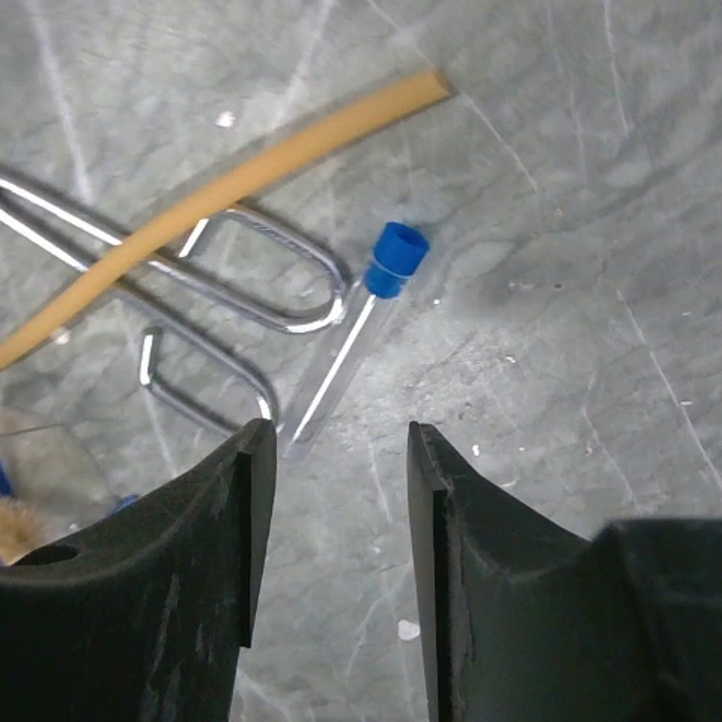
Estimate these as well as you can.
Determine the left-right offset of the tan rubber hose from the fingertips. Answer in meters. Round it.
right by 0.02 m
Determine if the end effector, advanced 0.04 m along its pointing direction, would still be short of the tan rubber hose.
yes
